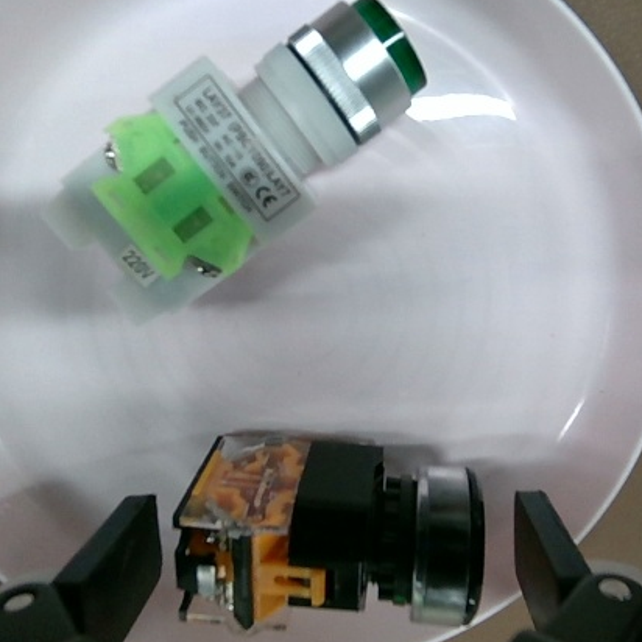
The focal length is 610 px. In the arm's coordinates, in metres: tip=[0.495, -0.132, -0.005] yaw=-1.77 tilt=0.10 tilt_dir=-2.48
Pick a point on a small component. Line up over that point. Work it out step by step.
Small component: at (287, 522)
Where the gripper would land: (336, 503)
Gap right in the image ≈ -0.010 m
Gap up in the image ≈ 0.014 m (measured parallel to the ground, though from here the point appears below the landing spot)
Image right, in the arm's axes = (cos(yaw), sin(yaw)) = (cos(-1.77), sin(-1.77)) = (-0.198, -0.980)
Image up, in the arm's axes = (-sin(yaw), cos(yaw)) = (0.980, -0.198)
Move = gap right · image right + gap up · image up = -0.010 · (-0.198, -0.980) + 0.014 · (0.980, -0.198) = (0.016, 0.007) m
New position = tip + move = (0.495, -0.132) + (0.016, 0.007) = (0.511, -0.125) m
Distance to move = √(0.016² + 0.007²) = 0.017 m
Lined up already (within 0.02 m)? 0.017 < 0.02, so yes
